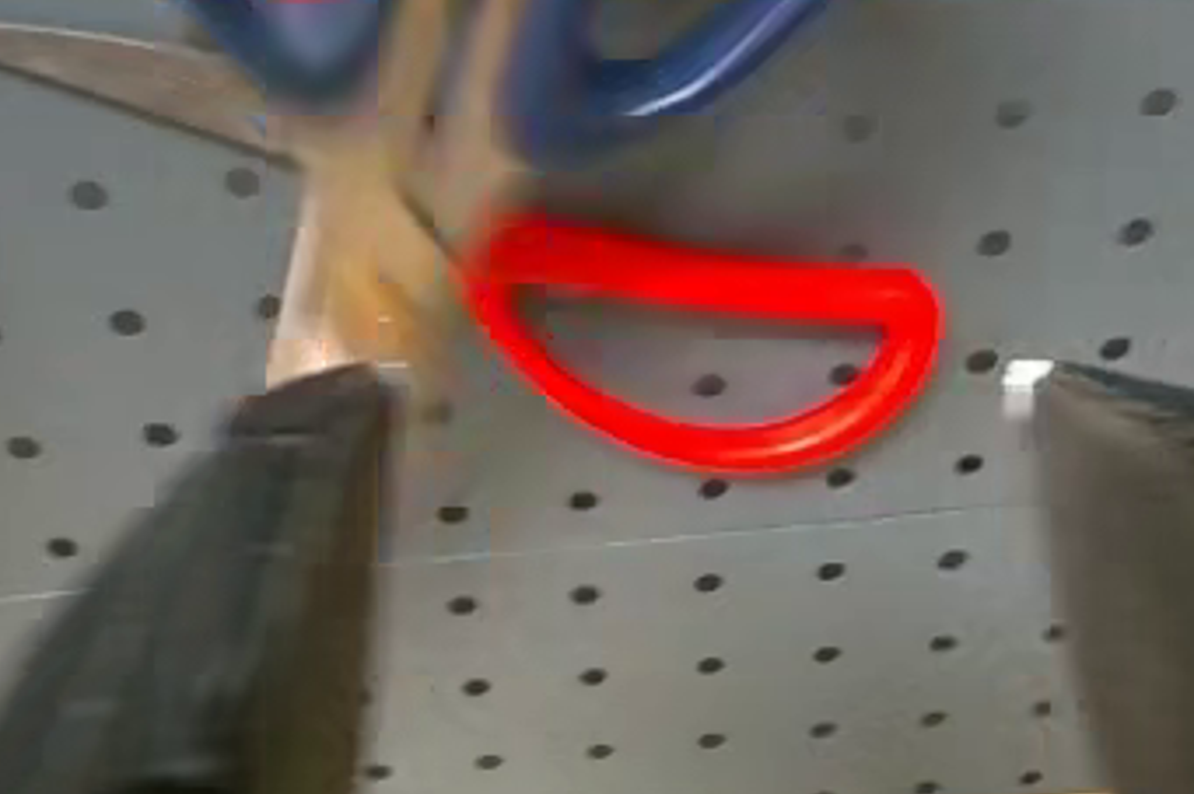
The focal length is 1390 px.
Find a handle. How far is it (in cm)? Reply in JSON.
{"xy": [537, 250], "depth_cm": 21.8}
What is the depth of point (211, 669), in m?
0.069
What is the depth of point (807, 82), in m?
0.214
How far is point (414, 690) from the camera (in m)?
0.289
